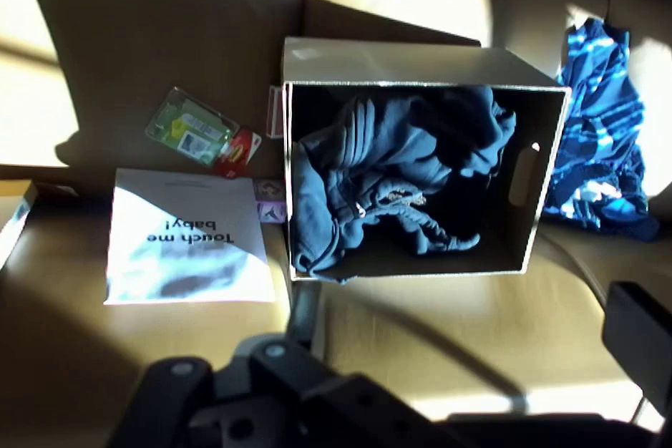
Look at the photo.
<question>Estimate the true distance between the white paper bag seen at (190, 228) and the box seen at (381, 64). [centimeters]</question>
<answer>Approx. 39.7 cm.</answer>
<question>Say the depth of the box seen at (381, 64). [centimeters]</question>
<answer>Approx. 74.5 cm.</answer>
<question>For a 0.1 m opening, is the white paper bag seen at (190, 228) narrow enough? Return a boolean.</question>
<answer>False</answer>
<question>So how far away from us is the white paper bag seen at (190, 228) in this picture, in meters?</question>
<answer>Approx. 0.853 m.</answer>
